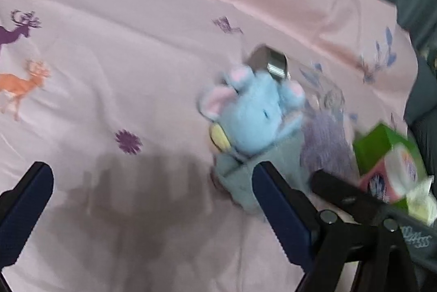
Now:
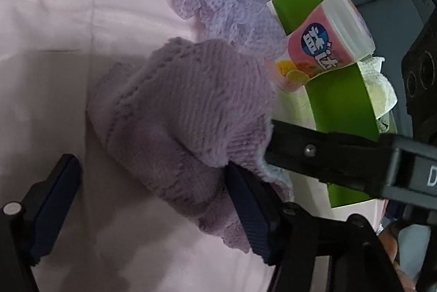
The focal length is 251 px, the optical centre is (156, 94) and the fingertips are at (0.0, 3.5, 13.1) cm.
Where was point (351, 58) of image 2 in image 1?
[398, 197]
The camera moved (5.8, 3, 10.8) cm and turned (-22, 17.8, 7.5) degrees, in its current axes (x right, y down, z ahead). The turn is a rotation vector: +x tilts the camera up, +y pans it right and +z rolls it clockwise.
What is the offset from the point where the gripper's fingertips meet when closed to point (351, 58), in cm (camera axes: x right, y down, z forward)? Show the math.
Match in image 1: (398, 197)
Lens distortion: too large to triangulate
Depth by eye ≈ 16.3 cm
Right of the camera ≈ 16.5 cm
Down from the camera ≈ -3.0 cm
From the fingertips = (right, down, depth) - fingertips = (16.5, -3.0, 16.3) - (0.0, 3.5, 13.1) = (16.5, -6.5, 3.2) cm
Between the fingers? no
